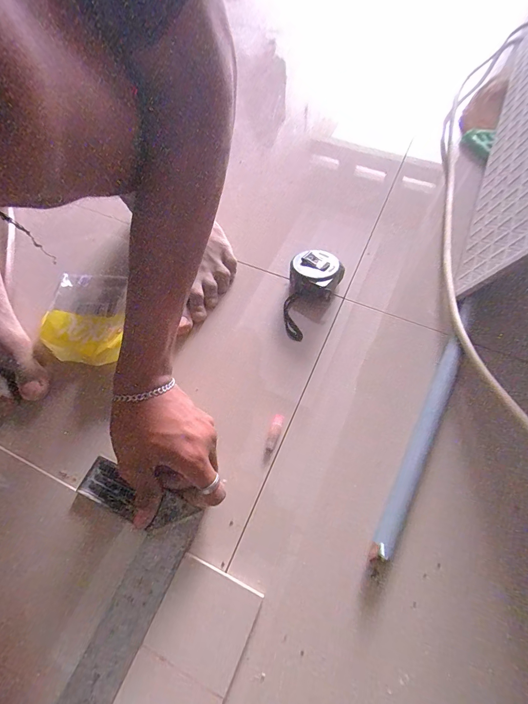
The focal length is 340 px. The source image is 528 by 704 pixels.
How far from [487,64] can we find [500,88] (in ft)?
0.40

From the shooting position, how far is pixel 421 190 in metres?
0.48

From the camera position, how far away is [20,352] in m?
0.39

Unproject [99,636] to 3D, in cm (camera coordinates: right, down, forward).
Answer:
(-14.1, 24.4, 29.3)

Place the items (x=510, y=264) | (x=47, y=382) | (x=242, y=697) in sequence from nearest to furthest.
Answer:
(x=242, y=697) → (x=510, y=264) → (x=47, y=382)

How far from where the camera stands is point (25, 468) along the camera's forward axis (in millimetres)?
363

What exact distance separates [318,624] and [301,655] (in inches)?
1.04

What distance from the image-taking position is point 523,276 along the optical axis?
1.191 ft

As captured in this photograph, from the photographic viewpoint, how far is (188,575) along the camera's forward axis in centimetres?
31.7

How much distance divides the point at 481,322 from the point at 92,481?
1.598 feet

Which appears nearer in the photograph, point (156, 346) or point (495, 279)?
point (156, 346)

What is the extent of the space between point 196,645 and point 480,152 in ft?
2.42

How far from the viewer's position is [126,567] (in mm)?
315

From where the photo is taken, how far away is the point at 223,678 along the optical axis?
0.28 meters

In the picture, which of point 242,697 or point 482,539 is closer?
point 242,697

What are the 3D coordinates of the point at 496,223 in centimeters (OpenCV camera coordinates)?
(28.1, -15.6, 41.5)

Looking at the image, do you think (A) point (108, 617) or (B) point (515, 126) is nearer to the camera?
(A) point (108, 617)

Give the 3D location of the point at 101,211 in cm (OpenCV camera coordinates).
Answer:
(-24.7, -21.3, 52.0)

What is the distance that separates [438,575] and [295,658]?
0.15m

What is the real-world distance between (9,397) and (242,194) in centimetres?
41.6

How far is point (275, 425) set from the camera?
0.37m

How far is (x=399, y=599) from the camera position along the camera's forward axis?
1.016 ft

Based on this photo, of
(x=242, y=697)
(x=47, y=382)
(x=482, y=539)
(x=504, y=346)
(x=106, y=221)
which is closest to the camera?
(x=242, y=697)
